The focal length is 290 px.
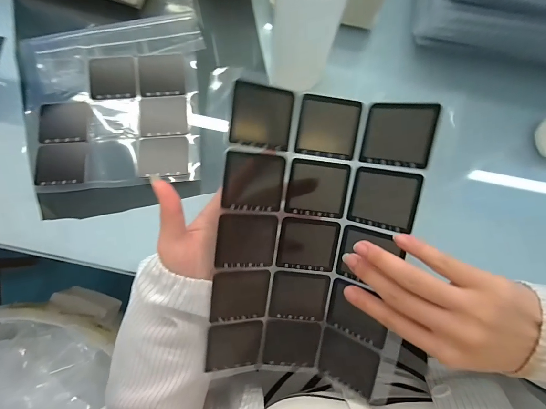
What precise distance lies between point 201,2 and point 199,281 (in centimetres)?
40.9

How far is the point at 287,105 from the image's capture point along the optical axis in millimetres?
248

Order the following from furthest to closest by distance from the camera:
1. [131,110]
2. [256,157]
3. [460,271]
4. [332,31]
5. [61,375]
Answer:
[61,375]
[131,110]
[332,31]
[256,157]
[460,271]

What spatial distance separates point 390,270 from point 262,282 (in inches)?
4.50

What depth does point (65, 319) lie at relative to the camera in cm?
48.3

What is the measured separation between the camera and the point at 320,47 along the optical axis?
31.3 centimetres

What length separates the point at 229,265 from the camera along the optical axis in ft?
0.840

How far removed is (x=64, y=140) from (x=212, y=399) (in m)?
0.367

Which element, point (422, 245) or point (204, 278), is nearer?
point (422, 245)

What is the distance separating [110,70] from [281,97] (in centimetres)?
24.3

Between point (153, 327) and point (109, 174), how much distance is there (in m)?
0.185

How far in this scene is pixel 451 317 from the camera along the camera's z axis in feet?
0.654

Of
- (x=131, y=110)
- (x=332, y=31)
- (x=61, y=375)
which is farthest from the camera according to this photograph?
(x=61, y=375)

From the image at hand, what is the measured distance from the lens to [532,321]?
0.198 meters

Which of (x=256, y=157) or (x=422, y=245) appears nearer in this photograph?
(x=422, y=245)

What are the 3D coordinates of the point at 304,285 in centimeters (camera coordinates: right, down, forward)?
(3.1, 7.9, 28.4)

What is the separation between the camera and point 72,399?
520mm

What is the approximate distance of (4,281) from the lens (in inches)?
32.08

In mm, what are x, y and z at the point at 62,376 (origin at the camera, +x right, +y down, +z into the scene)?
(-391, 320, 510)

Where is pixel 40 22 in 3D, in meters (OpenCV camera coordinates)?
(-0.346, -0.270, 0.429)

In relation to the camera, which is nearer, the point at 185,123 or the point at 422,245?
the point at 422,245

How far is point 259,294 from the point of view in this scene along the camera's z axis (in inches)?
10.81

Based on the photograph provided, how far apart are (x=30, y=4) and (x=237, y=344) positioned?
0.540m
